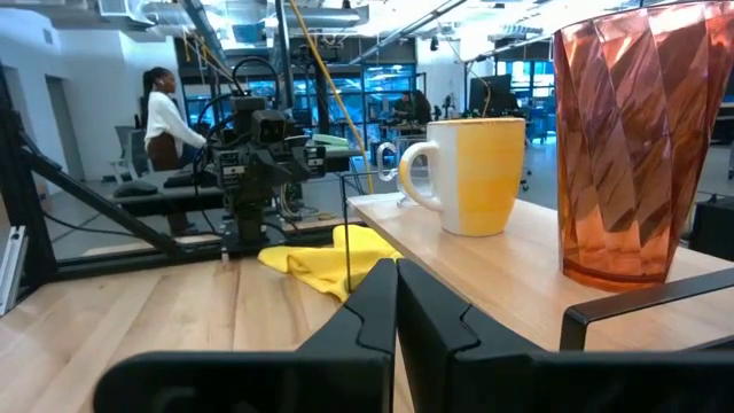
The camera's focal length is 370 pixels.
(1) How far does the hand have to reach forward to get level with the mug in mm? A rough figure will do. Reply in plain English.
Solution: To be level with the mug, the gripper must still advance 204 millimetres.
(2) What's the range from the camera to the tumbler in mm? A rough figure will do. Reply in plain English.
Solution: The estimated depth of the tumbler from the camera is 201 millimetres.
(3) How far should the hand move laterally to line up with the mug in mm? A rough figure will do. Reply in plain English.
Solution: The off-center distance of the mug from the gripper centerline is 87 millimetres right.
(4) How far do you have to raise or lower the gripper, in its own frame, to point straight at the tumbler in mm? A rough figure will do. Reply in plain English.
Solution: The up/down offset of the tumbler from the tool axis, in the end effector's frame, is 15 millimetres up.
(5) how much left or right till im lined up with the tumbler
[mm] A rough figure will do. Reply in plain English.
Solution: The arm's lateral step to align the jaws with the tumbler is 135 millimetres right.
